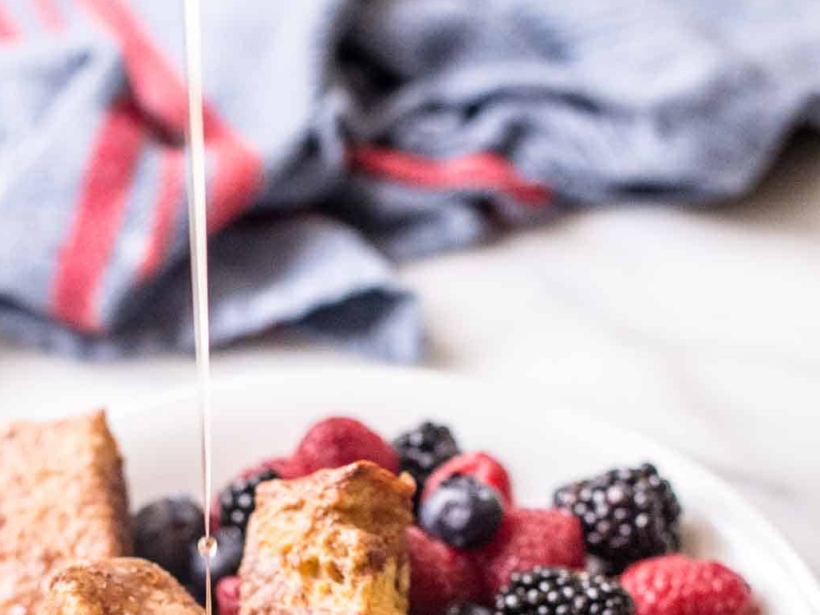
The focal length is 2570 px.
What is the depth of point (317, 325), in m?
0.655
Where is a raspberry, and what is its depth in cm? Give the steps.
Pixel: (688, 599)
Edges: (624, 586), (755, 611)
Size in the image = √((755 - 624)² + (611 - 586)²) = 133 px
True size ≈ 2.6 cm
Depth = focal length · true size / size in the image = 2570 · 2.6 / 133 = 50.2 cm
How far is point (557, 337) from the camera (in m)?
0.656
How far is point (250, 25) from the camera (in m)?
0.704
